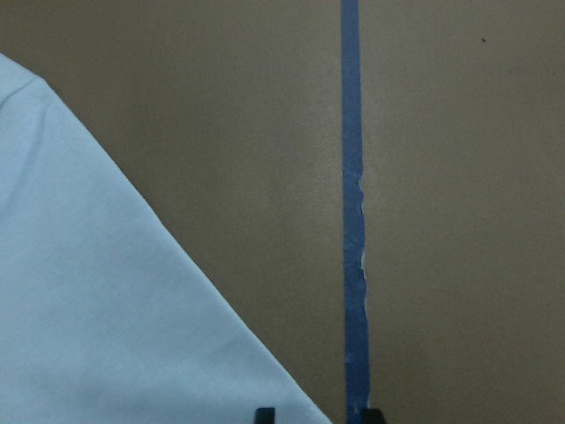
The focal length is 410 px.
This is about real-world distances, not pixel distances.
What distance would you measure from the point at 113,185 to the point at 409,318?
151mm

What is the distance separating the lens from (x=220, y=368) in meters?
0.169

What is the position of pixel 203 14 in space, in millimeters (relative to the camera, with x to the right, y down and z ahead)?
(-46, -113, 236)

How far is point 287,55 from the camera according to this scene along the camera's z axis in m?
0.226

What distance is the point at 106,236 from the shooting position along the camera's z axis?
0.189 m

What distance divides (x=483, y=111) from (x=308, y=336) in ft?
0.487

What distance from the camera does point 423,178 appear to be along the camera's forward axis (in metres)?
0.202

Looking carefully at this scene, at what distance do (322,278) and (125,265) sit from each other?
0.089m

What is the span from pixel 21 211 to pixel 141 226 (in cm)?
5.8

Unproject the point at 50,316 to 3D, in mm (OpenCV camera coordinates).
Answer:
(-100, 46, 176)

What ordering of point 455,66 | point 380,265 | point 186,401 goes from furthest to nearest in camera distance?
point 455,66 > point 380,265 > point 186,401

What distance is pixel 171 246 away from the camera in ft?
0.612

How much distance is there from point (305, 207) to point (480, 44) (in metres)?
0.142

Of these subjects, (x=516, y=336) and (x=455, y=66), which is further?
(x=455, y=66)

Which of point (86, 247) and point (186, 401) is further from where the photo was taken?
point (86, 247)

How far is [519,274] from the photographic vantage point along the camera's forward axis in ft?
0.610

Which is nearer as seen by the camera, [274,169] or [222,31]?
[274,169]

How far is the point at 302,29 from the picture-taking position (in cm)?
23.3

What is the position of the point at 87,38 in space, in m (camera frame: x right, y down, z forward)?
(-0.110, -0.097, 0.228)

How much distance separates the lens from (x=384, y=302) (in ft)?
0.592

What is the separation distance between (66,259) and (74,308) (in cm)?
2.3

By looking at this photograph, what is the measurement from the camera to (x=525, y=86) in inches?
8.75

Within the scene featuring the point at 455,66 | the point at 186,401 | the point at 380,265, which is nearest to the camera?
the point at 186,401
